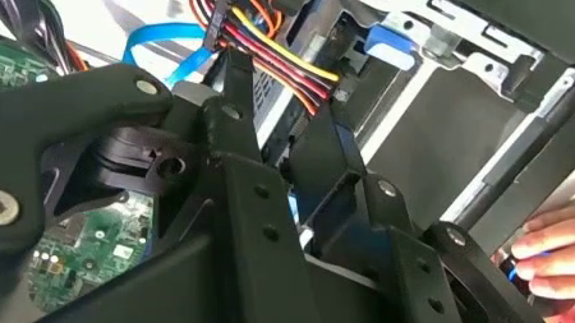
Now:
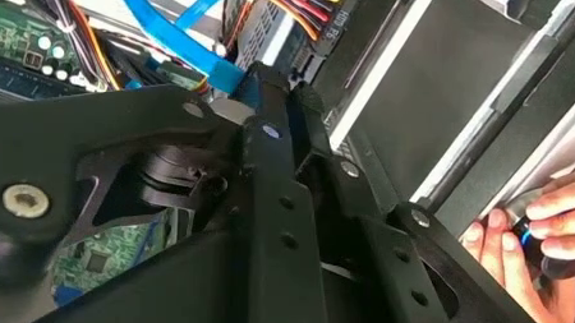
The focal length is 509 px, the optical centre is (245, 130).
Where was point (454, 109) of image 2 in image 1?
[446, 169]
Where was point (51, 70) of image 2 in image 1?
hidden
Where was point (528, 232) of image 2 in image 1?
[514, 271]
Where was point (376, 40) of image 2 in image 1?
[373, 112]
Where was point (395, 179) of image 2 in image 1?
hidden
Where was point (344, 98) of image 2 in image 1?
hidden
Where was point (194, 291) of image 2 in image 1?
on the gripper
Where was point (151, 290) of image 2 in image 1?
on the gripper
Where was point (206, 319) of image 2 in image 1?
on the gripper
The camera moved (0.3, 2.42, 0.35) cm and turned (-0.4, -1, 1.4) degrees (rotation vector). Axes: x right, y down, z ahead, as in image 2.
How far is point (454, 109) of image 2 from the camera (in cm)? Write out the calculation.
In image 1: (446, 169)
Lens distortion: small
Corrected for the turn = (446, 169) rotated by (0.4, 1, -1.4) degrees = (457, 161)
Parallax in y = 161 − 109 = 52 px
Pixels from centre = 161 − 130 = 31 px
Depth = (focal length × move down − pixels from centre × move ahead) ÷ parallax = (509 × 2.42 − 31 × 0.35) ÷ 52 = (1231.78 − 10.85) ÷ 52 = 1220.93 ÷ 52 = 23.5 cm
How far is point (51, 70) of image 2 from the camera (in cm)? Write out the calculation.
In image 1: hidden, so can't triangulate
Depth by eye ≈ 32.2 cm
